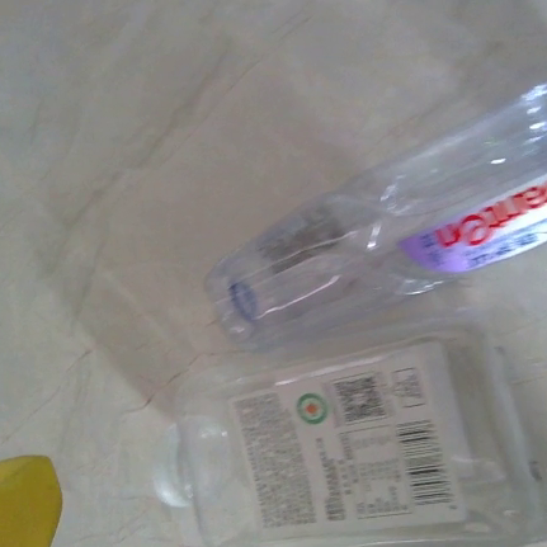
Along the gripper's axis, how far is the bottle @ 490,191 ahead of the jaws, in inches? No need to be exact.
4 inches ahead.
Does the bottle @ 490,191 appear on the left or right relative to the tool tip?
The answer is right.
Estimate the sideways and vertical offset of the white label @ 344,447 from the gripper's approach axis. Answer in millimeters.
It's 16 millimeters right and 66 millimeters down.
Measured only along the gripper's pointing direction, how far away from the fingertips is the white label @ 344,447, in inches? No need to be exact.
Approximately 3 inches.
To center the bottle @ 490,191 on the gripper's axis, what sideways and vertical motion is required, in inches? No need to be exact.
Move 3 inches right and 1 inch up.
